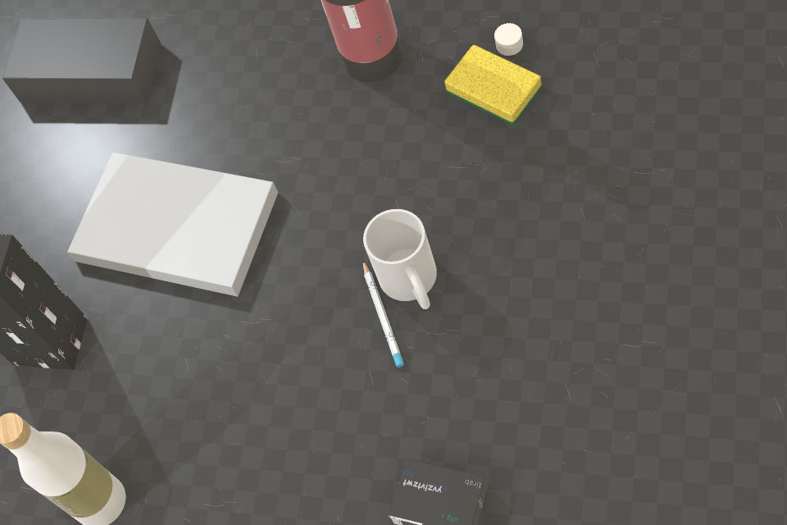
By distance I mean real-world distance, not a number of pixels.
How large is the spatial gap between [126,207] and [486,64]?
0.47m

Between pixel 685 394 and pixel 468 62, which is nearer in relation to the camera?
pixel 685 394

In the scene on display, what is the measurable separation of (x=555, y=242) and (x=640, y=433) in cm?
24.3

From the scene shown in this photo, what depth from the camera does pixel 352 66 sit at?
1.57 meters

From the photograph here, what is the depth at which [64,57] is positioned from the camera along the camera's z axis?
5.328 feet

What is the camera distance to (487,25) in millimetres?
1603

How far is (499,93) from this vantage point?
1524 mm

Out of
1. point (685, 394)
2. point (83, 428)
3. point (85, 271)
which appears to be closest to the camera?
point (685, 394)

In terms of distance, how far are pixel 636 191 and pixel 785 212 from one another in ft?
0.54

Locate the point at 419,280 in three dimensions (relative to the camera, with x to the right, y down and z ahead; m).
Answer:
(0.027, 0.020, 1.368)

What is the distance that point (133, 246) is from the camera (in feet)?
4.96

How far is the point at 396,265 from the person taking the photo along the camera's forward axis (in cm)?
136.9

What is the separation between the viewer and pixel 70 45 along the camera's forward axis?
1631mm

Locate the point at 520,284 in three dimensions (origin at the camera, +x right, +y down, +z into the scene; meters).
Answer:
(0.141, 0.024, 1.432)

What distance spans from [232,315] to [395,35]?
393mm

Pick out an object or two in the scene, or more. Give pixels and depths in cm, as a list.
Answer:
- mug (398, 244): 146.1 cm
- bottle (63, 472): 126.0 cm

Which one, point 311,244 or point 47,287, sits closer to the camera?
point 47,287

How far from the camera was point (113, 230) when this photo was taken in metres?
1.53
